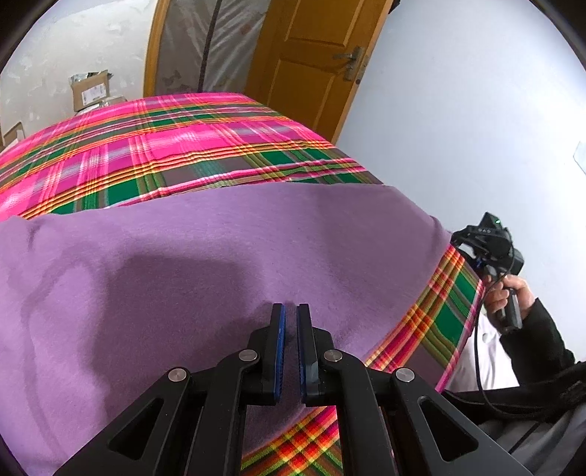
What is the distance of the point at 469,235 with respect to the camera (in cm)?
28.0

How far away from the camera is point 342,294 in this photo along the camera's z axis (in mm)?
153

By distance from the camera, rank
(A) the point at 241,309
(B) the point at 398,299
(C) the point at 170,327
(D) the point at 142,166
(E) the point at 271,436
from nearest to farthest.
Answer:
(E) the point at 271,436
(C) the point at 170,327
(A) the point at 241,309
(B) the point at 398,299
(D) the point at 142,166

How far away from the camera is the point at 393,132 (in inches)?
41.16

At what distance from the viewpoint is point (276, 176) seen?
263 millimetres

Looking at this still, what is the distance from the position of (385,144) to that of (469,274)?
41.96 inches

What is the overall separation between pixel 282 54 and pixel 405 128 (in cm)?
88.7

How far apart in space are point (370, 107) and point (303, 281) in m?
1.283

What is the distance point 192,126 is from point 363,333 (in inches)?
14.81

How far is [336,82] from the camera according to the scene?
904 mm

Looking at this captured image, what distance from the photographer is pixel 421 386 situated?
0.054 metres

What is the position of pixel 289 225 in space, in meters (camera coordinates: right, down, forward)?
(-0.003, -0.010, 0.182)

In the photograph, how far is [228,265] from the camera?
13.9cm

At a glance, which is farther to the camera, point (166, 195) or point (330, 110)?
point (330, 110)

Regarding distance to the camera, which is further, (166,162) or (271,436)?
(166,162)

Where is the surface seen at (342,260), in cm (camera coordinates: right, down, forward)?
(3.9, 1.7, 17.7)

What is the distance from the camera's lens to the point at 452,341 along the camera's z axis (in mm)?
158

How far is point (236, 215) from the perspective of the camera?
0.170 meters

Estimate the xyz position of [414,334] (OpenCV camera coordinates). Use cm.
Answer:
(9.9, 7.7, 15.5)

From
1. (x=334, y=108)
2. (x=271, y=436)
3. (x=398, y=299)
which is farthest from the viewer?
(x=334, y=108)

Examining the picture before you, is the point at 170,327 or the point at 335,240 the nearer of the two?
the point at 170,327

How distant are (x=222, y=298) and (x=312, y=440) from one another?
0.322 ft

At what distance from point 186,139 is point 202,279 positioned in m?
0.252
